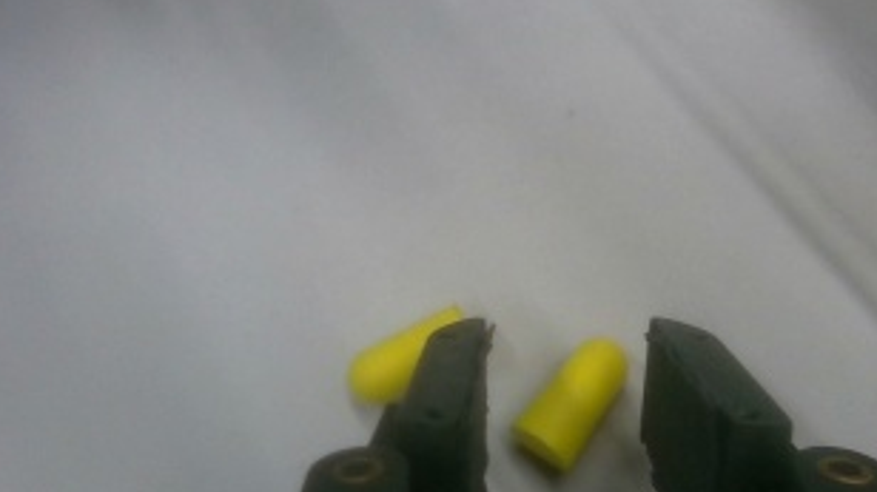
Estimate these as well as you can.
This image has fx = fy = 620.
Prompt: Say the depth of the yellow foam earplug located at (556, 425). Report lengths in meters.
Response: 0.105m

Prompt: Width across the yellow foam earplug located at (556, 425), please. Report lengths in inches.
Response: 0.4in

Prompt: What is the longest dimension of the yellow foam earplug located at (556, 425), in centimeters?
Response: 2.5cm

